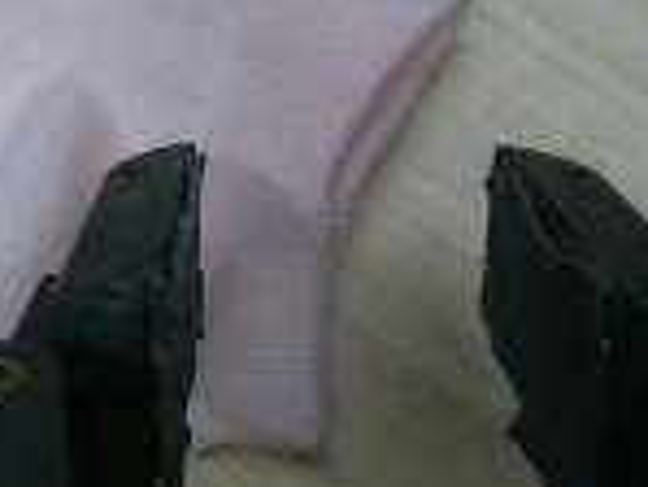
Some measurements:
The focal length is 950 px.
Prompt: In this picture, how far from the camera is the surface at (345, 441)?
Response: approx. 0.117 m

Prompt: In this picture, how far from the camera is the surface at (76, 119)?
Response: approx. 0.103 m

Prompt: In this picture, how far from the camera is the surface at (141, 36)?
Response: approx. 0.106 m

Prompt: In this picture, how far from the camera is the surface at (237, 380)?
Response: approx. 0.105 m

Prompt: In this picture, how far from the camera is the surface at (471, 210)?
Response: approx. 0.122 m

Prompt: In this picture, how far from the camera is the surface at (284, 58)?
Response: approx. 0.101 m

